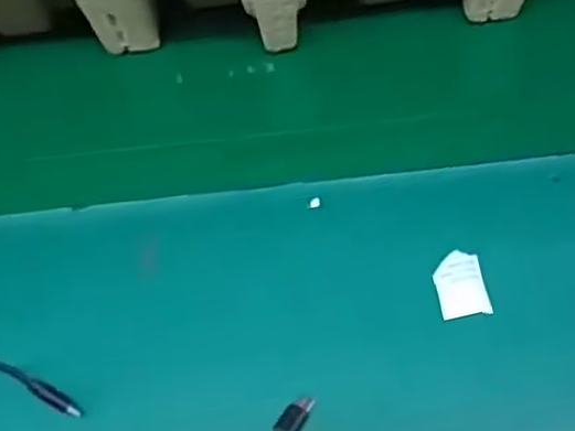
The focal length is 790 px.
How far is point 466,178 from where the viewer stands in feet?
1.368

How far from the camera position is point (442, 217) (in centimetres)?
41.4

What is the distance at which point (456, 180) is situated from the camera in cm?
41.8

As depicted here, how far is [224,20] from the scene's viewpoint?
1.570 feet

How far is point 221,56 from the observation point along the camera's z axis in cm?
47.7

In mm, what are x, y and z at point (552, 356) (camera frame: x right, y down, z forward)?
(129, 68, 377)

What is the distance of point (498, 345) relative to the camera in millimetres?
388

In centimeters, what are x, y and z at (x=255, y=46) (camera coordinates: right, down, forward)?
(-1.8, -10.1, 47.2)

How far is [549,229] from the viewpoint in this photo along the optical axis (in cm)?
40.1

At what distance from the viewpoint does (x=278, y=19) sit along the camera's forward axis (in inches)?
17.48

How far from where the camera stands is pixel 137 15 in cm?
45.3

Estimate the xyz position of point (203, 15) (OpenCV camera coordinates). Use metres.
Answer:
(-0.050, -0.123, 0.484)
